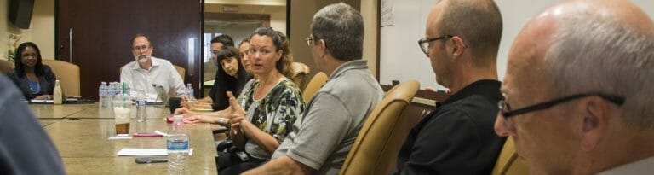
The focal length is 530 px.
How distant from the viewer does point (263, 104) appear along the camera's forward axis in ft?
8.00

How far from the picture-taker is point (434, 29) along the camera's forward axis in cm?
143

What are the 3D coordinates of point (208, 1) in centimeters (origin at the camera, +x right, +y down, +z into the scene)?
(-173, -125, 771)

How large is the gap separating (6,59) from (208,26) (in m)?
2.70

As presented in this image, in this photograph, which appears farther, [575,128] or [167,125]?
[167,125]

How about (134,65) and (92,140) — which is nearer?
(92,140)

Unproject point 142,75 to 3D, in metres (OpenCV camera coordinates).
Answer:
(-1.64, -0.11, 4.71)

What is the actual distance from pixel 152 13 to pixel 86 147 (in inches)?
191

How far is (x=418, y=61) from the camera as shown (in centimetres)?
338

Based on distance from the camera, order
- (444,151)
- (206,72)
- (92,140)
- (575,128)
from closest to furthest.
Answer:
(575,128) → (444,151) → (92,140) → (206,72)

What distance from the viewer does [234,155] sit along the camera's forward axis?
2.50 m

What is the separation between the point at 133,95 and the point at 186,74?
222 cm

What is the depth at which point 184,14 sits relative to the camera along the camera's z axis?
644cm

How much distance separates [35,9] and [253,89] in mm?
4973

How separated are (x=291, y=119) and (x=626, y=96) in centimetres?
164

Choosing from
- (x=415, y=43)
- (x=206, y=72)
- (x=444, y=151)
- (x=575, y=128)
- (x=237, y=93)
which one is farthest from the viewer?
(x=206, y=72)

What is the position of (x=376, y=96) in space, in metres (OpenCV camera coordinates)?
(0.18, 0.03, 1.90)

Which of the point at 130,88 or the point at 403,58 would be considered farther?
the point at 130,88

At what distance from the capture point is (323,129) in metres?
1.73

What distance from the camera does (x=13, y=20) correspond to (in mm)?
5973

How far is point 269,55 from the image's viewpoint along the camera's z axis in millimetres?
2623

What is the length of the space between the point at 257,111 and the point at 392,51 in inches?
72.0

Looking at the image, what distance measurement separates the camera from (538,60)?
2.56 ft
